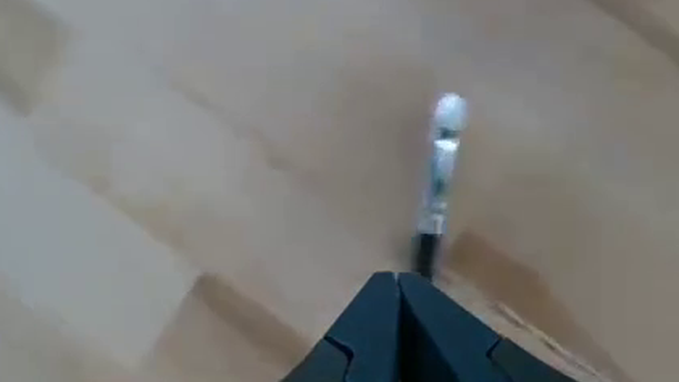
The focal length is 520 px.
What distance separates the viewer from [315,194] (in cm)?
14.7

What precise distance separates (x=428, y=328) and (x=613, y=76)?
0.317 feet

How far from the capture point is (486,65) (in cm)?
13.8

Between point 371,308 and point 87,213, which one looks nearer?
point 371,308

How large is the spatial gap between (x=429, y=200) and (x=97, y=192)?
0.312ft

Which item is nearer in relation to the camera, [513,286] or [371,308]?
[371,308]

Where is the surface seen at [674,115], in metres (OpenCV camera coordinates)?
(0.089, -0.020, 0.136)

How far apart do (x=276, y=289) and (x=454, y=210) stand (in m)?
0.06

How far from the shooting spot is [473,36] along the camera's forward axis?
0.14 metres

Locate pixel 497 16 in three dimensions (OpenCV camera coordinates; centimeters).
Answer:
(4.1, -4.5, 13.6)

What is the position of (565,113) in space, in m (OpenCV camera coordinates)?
(0.060, -0.021, 0.138)

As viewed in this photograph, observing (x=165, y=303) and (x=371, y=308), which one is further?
(x=165, y=303)

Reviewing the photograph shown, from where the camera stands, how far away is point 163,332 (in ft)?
0.51

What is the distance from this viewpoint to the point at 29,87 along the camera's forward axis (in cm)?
14.9

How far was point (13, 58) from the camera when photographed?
14.9 centimetres

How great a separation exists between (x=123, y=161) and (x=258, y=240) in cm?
4.4

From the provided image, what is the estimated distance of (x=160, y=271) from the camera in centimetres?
15.4

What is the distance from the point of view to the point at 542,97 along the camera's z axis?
13.8 cm

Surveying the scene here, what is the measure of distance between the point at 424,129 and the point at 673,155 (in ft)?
0.22

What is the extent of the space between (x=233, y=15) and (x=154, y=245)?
0.07 metres

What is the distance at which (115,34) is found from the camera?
0.14 meters
